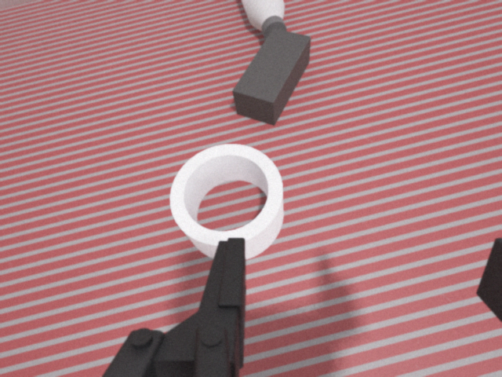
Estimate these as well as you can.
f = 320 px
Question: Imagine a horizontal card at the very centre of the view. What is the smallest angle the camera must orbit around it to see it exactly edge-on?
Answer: approx. 61°

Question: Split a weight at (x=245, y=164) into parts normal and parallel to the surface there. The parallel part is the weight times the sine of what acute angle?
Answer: approx. 90°

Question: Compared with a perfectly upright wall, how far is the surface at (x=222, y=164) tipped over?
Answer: approx. 0°

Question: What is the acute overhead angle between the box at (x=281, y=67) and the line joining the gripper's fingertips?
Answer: approx. 64°

